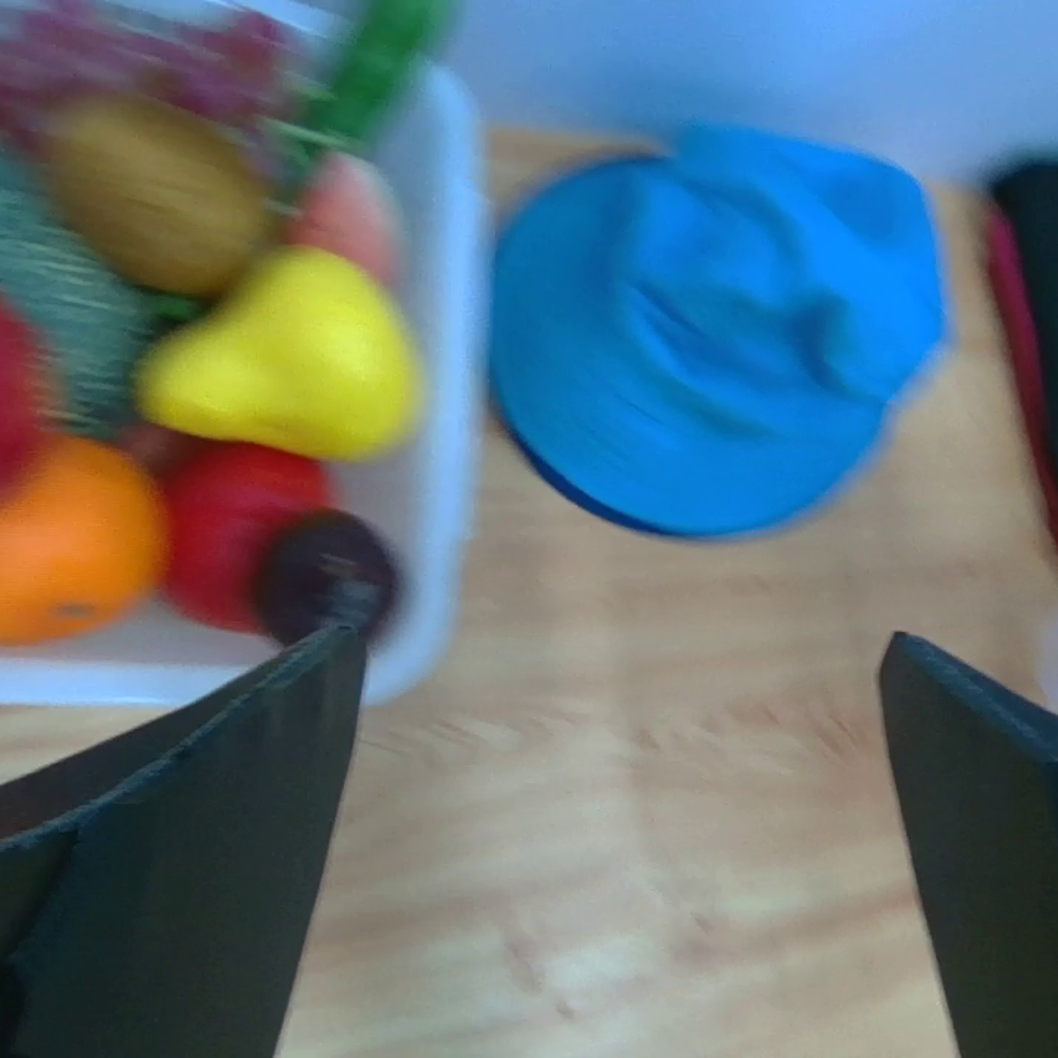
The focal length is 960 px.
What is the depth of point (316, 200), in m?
0.348
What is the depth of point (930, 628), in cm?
55.5
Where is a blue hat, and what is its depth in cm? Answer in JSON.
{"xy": [710, 331], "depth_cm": 42.4}
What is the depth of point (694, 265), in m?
0.403
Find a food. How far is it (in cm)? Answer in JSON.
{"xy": [281, 354], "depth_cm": 31.3}
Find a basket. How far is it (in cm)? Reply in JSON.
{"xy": [434, 441], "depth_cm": 34.8}
